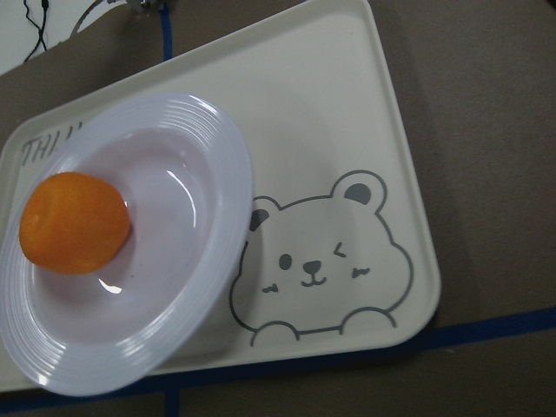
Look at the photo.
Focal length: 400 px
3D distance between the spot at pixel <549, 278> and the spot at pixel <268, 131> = 19.8 centimeters
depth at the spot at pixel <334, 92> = 29.1 centimeters
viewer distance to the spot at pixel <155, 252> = 28.7 centimeters
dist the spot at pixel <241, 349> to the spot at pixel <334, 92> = 18.8 centimeters
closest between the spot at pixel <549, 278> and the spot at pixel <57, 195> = The spot at pixel <549, 278>
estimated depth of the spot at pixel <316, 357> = 23.0 centimeters
